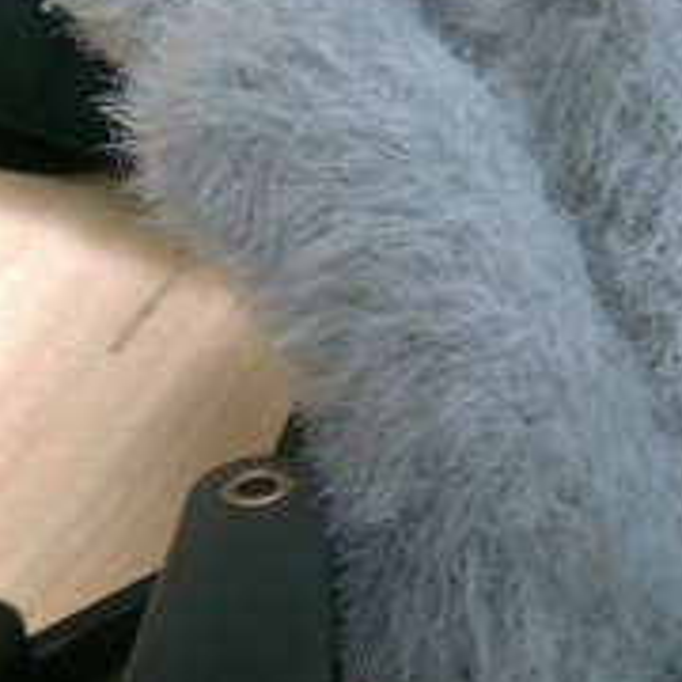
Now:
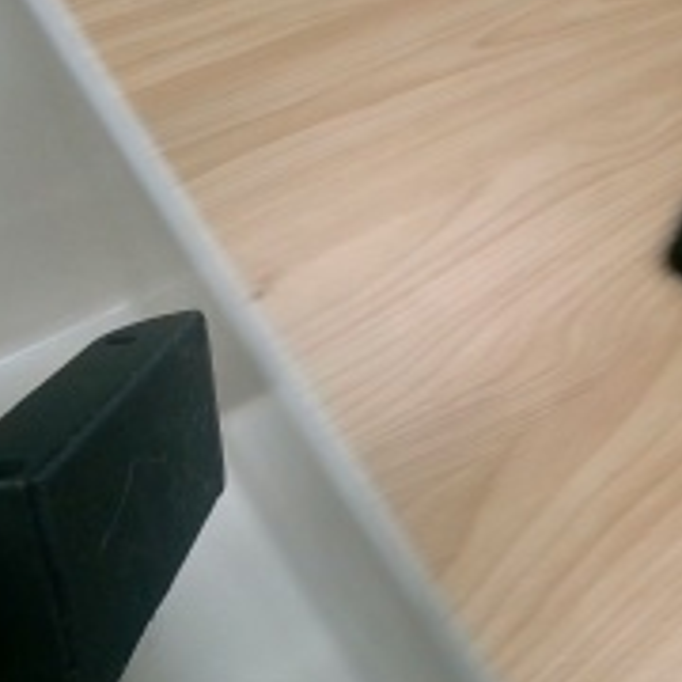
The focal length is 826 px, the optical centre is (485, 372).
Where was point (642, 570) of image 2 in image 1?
out of view
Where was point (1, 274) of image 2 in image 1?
out of view
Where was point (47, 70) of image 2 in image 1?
out of view
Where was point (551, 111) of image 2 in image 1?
out of view
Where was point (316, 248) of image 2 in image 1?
out of view
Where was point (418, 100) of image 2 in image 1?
out of view
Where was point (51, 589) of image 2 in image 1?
on the gripper
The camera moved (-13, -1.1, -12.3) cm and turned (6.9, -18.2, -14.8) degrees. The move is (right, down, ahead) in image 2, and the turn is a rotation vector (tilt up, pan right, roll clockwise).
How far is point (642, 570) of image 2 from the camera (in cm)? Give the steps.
In image 1: out of view, so can't triangulate
Estimated depth ≈ 28.3 cm
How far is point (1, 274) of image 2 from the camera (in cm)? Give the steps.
In image 1: out of view, so can't triangulate
Estimated depth ≈ 24.2 cm
